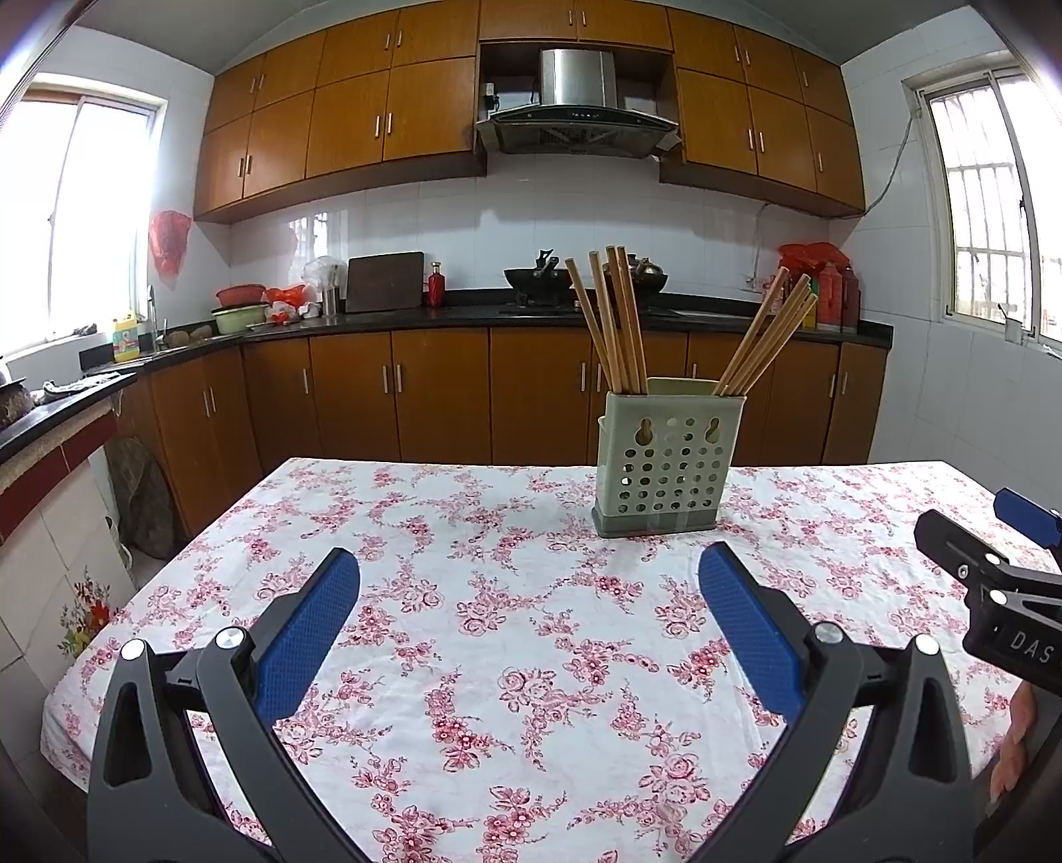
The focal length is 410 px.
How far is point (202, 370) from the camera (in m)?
1.22
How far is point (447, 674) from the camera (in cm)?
22.6
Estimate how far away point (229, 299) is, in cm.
163.3
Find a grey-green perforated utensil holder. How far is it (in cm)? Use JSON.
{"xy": [665, 445], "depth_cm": 35.2}
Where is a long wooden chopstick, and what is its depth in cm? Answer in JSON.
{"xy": [595, 330], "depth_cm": 30.7}
